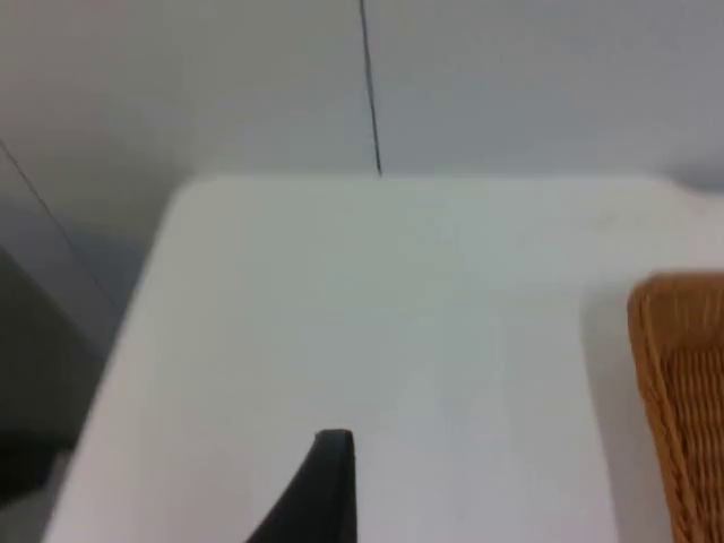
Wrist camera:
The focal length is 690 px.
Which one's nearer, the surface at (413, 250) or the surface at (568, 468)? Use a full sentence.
Of the surface at (413, 250) and the surface at (568, 468), nearest the camera position is the surface at (568, 468).
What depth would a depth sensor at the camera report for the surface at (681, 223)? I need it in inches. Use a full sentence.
Measured from the camera, the surface at (681, 223) is 25.9 inches away.
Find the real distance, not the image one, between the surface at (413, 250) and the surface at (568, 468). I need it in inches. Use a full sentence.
The direct distance between the surface at (413, 250) and the surface at (568, 468) works out to 9.7 inches.
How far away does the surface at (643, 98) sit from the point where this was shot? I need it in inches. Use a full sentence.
The surface at (643, 98) is at a depth of 25.1 inches.
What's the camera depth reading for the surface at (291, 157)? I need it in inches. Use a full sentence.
The depth of the surface at (291, 157) is 28.2 inches.
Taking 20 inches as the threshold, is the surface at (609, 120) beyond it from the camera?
yep
